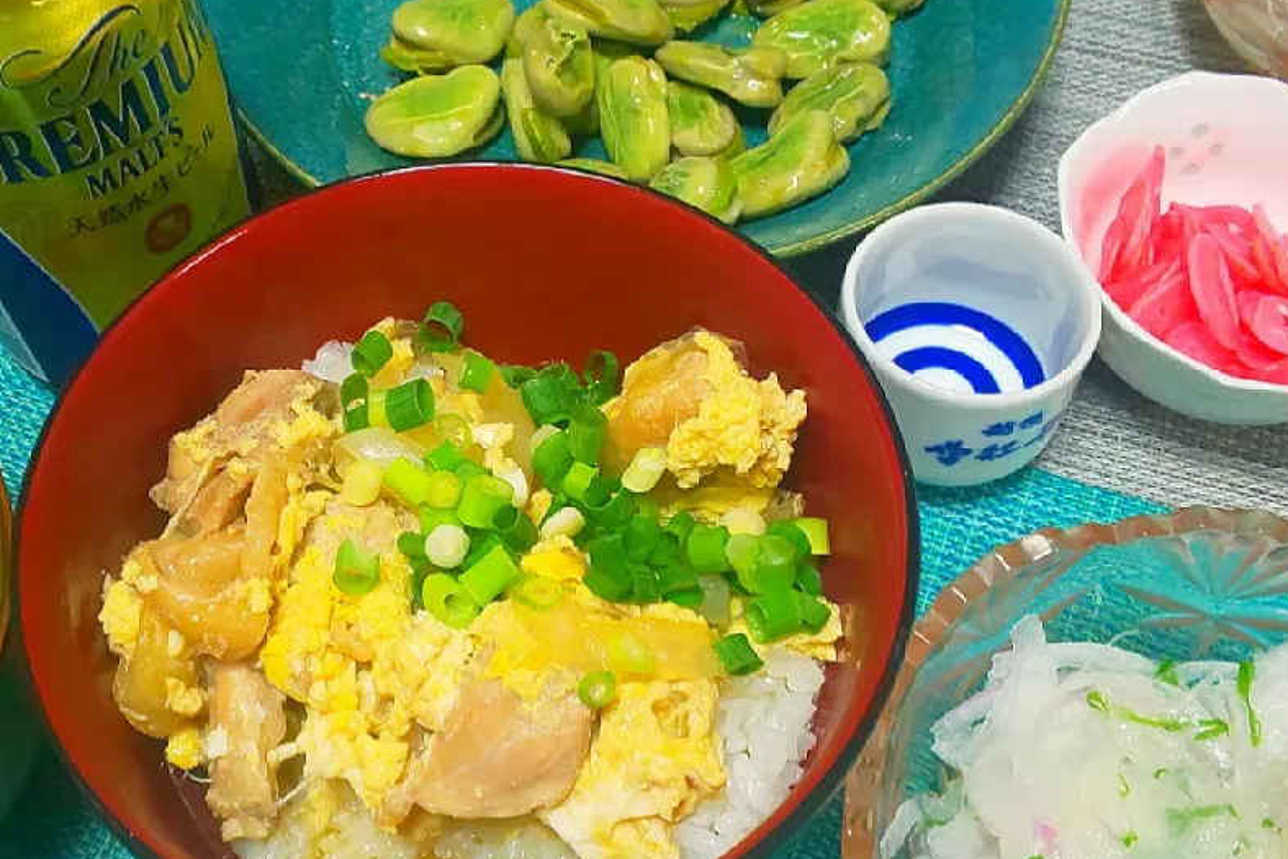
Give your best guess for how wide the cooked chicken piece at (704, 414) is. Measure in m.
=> 0.032 m
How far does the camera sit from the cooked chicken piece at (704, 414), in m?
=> 0.357 m
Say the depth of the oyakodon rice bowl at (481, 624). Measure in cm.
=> 34.0 cm
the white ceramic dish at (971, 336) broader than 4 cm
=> yes
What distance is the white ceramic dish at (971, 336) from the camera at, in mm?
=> 439 mm
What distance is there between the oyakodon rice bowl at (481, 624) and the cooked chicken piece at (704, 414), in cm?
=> 5.4 cm
